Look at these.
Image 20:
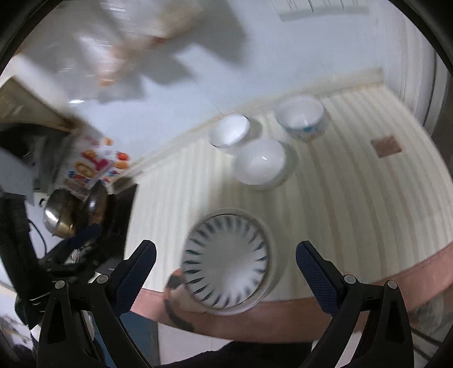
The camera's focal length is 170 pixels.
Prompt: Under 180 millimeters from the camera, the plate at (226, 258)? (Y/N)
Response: N

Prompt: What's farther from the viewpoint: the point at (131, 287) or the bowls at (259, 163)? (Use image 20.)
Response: The bowls at (259, 163)

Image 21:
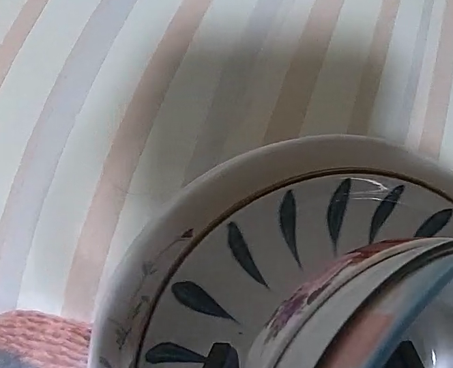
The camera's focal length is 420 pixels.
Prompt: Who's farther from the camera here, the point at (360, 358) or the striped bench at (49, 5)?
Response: The striped bench at (49, 5)

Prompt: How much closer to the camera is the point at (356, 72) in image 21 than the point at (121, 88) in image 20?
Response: 159 millimeters

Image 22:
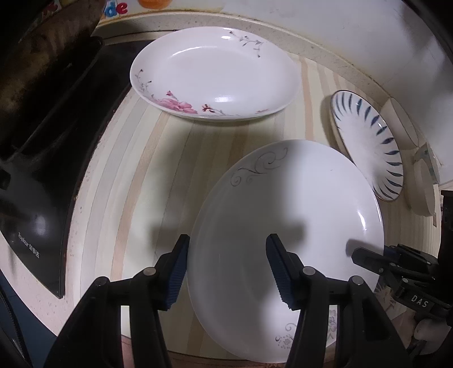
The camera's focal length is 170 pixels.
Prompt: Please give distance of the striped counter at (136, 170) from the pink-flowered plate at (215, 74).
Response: 163 millimeters

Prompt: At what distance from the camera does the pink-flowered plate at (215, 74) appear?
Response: 197 millimeters

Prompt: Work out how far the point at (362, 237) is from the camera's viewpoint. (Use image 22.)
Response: 151 millimeters

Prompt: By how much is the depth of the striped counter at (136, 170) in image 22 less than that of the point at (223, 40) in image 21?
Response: 39 millimeters

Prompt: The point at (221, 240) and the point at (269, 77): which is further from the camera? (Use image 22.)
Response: The point at (269, 77)

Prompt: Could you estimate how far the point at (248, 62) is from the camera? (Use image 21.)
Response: 194 millimeters

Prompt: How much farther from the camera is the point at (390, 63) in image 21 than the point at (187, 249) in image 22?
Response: 108 millimeters

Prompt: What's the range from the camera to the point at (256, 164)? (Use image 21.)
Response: 151 millimeters

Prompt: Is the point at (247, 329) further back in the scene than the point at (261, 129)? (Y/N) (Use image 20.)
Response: N

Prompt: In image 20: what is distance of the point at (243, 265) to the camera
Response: 295 millimeters

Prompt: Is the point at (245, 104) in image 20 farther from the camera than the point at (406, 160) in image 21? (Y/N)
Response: Y

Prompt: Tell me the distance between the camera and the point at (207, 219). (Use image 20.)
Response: 351 millimeters

